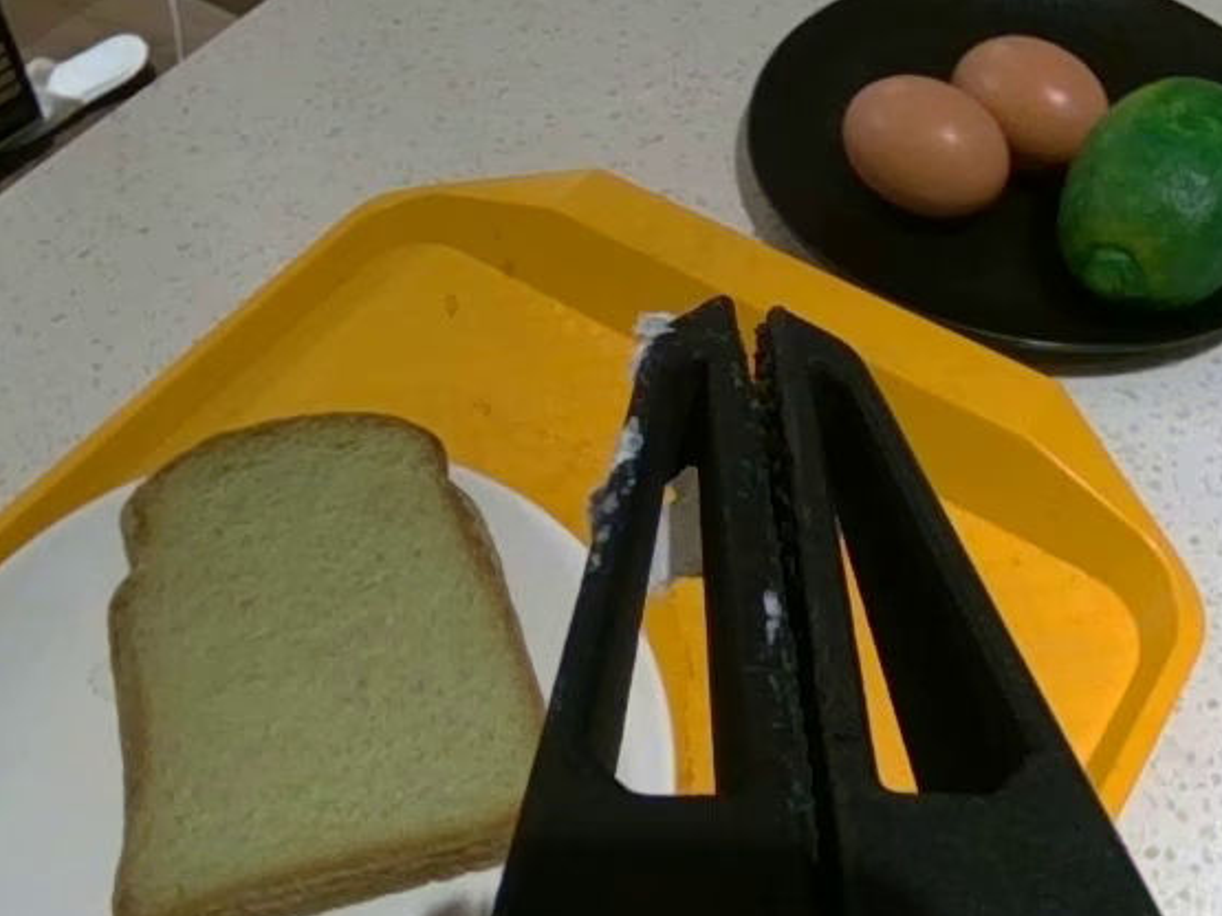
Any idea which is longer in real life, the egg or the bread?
bread
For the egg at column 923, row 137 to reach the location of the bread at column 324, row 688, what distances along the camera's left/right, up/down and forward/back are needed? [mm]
177 to the left, 164 down, 113 back
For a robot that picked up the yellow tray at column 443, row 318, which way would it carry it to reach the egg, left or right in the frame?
right
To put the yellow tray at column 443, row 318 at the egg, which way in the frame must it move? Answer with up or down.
up
